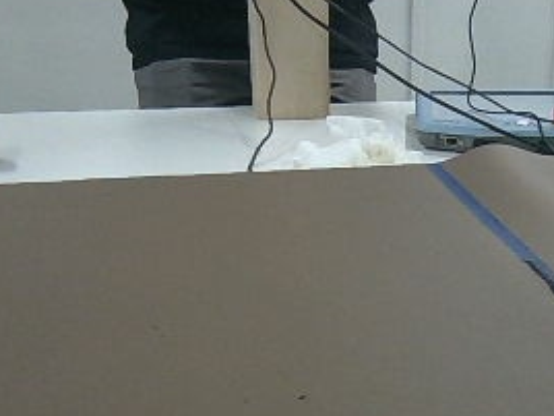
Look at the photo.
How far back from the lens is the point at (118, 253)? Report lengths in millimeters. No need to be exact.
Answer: about 534 millimeters
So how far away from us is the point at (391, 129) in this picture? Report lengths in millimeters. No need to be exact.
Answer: about 1238 millimeters
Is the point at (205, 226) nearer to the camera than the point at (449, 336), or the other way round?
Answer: the point at (449, 336)
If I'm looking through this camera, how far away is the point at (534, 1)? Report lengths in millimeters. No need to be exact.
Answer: about 2628 millimeters
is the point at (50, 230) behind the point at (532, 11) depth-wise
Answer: no
